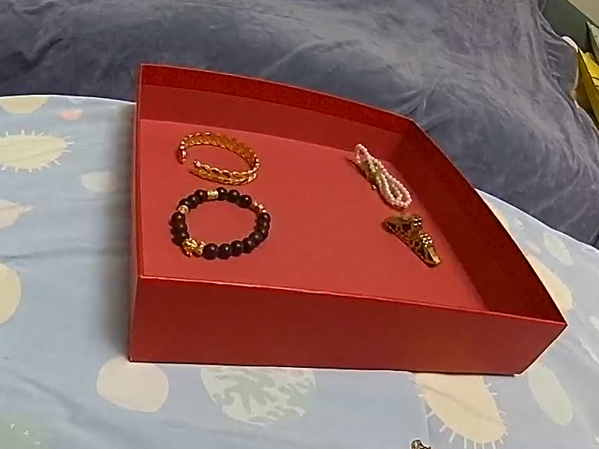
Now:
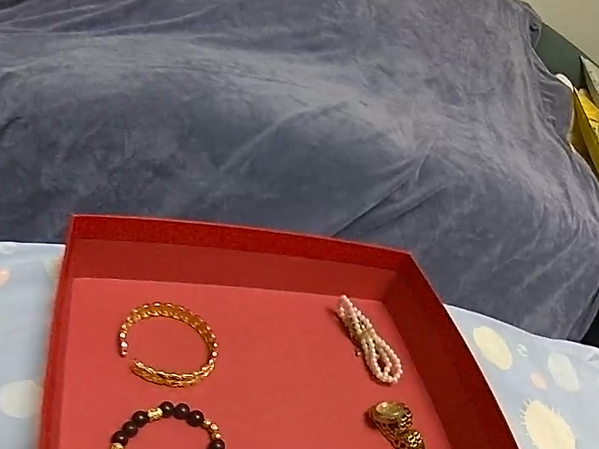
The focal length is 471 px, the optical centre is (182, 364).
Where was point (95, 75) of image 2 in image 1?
[130, 5]
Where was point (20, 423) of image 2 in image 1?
[101, 194]
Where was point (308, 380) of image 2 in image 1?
[333, 195]
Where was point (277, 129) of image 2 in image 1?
[296, 56]
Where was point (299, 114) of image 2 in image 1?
[316, 45]
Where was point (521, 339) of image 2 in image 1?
[516, 215]
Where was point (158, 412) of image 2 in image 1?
[215, 193]
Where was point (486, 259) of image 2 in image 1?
[490, 188]
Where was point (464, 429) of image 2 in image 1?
[467, 241]
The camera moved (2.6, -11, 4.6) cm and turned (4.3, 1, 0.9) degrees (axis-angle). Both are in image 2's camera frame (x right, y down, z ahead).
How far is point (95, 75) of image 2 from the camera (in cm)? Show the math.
In image 1: (130, 5)
Lens distortion: too large to triangulate
Depth: about 61.4 cm
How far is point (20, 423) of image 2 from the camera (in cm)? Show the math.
In image 1: (101, 194)
Lens distortion: too large to triangulate
Depth: about 22.5 cm
